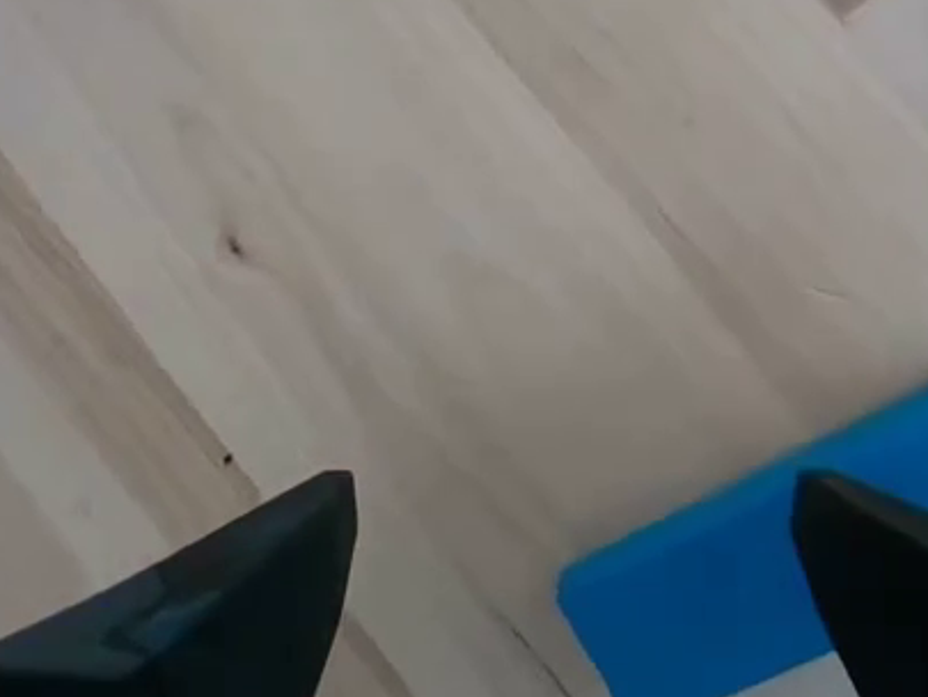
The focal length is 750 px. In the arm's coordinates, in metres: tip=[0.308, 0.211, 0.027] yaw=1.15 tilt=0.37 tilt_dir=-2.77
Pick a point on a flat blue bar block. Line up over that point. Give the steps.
Flat blue bar block: at (750, 574)
Spot straight below the gripper: (617, 462)
Error right in the picture ~ 0.024 m
Error up in the picture ~ -0.015 m
Picture right, in the arm's axes = (cos(yaw), sin(yaw)) = (cos(1.15), sin(1.15)) = (0.408, 0.913)
Picture up, in the arm's axes = (-sin(yaw), cos(yaw)) = (-0.913, 0.408)
Move = error right * picture right + error up * picture up = 0.024 * (0.408, 0.913) + (-0.015) * (-0.913, 0.408) = (0.023, 0.016) m
New position = tip + move = (0.308, 0.211) + (0.023, 0.016) = (0.331, 0.227) m
Distance to move = sqrt(0.023**2 + 0.016**2) = 0.028 m
Lined up to begin with (within 0.02 m)? 0.028 >= 0.02, so no
